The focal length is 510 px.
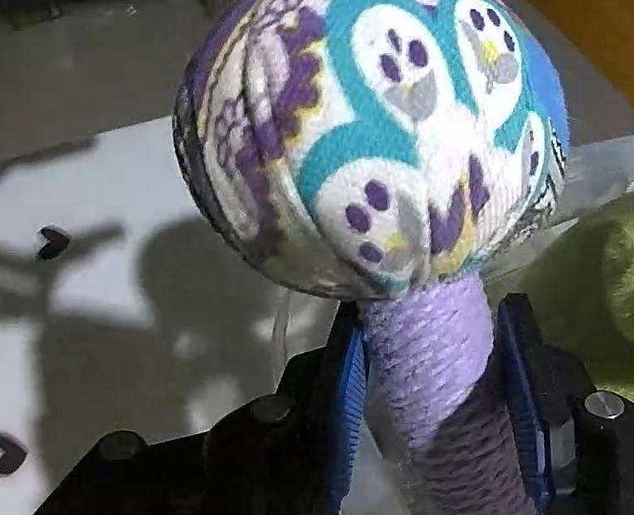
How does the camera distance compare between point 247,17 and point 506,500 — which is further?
point 506,500

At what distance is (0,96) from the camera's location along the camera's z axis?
1.318 metres

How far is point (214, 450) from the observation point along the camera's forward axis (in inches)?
3.00

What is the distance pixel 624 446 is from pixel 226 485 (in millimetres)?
58

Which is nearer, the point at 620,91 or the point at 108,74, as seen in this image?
the point at 620,91

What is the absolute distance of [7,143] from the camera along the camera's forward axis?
1244 millimetres

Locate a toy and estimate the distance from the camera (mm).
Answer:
(374, 126), 70 mm

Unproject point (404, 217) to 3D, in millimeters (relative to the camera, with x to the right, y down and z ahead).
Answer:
(13, -6, 75)

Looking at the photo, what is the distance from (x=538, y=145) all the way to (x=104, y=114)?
147.9 centimetres

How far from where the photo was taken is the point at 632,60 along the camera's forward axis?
2.691 feet

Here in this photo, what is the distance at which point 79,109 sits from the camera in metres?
1.344

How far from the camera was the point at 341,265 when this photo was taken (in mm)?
81

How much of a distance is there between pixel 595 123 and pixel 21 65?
1644 millimetres

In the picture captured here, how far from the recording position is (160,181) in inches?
15.30

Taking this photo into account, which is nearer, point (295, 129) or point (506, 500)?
point (295, 129)

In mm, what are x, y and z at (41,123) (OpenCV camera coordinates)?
(-815, -341, 1295)

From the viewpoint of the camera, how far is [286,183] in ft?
0.243

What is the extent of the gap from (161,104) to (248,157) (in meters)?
1.455
